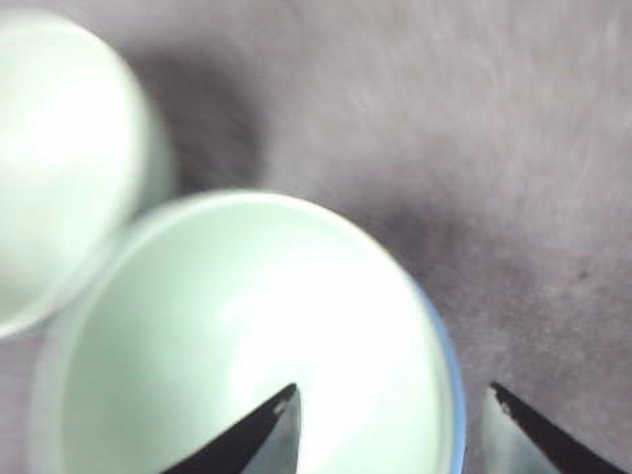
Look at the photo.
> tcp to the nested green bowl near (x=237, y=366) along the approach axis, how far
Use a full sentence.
Along where the gripper points, the separation between its tips and the nested green bowl near (x=237, y=366) is 9.6 centimeters.
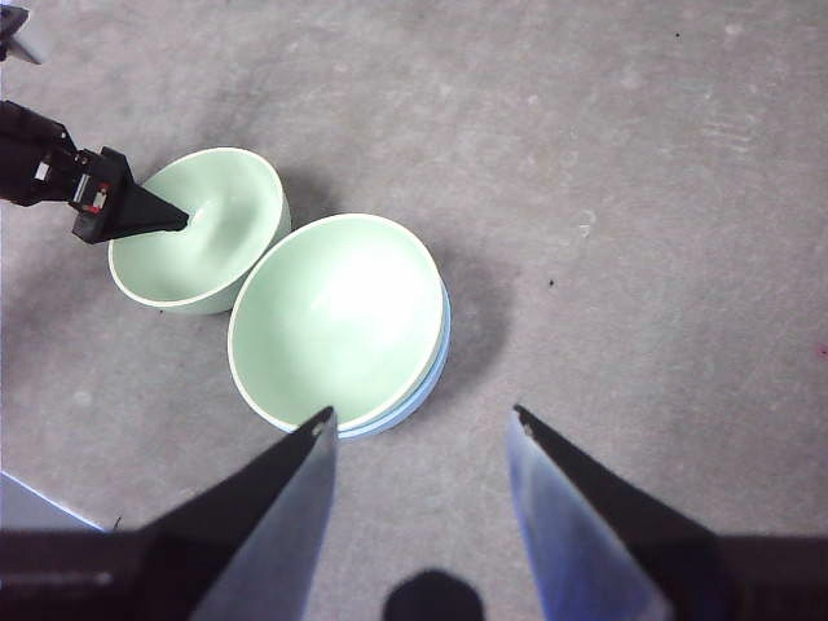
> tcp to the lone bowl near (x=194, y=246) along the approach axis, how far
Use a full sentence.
Along where the gripper points, the separation between its tips and the lone bowl near (x=194, y=246) is 33.2 centimeters.
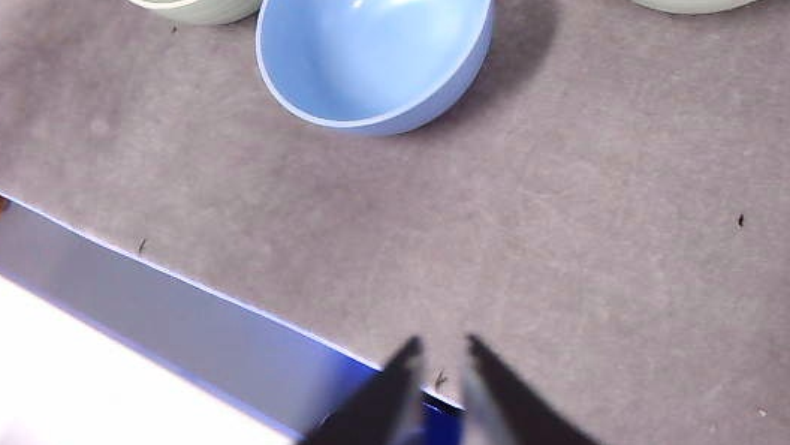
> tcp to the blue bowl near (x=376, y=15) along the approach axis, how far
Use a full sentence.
Along where the gripper points, the separation between its tips and the blue bowl near (x=376, y=15) is 31.5 centimeters.
